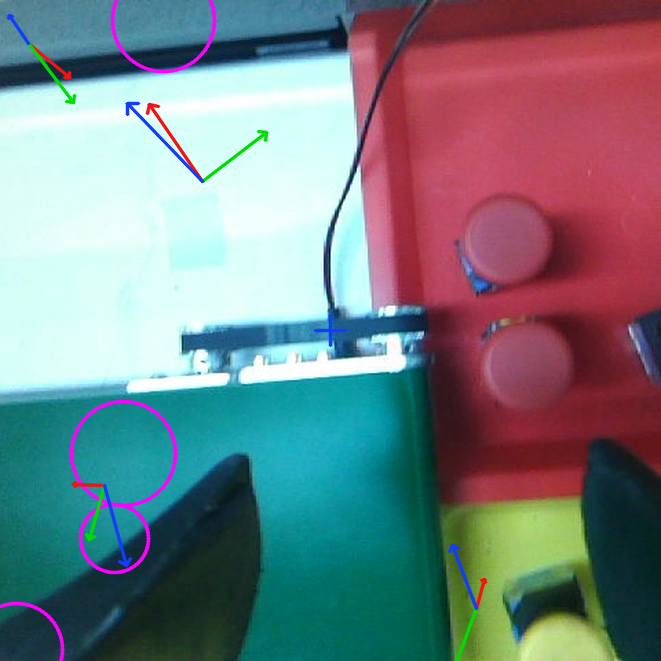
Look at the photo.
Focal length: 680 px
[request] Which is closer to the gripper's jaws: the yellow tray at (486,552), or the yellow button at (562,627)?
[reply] The yellow button is closer.
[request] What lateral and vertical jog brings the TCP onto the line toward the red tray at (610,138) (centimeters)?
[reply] You'd go 9.6cm right and 3.3cm up.
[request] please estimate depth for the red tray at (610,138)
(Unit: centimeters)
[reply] It's 34.8cm away.
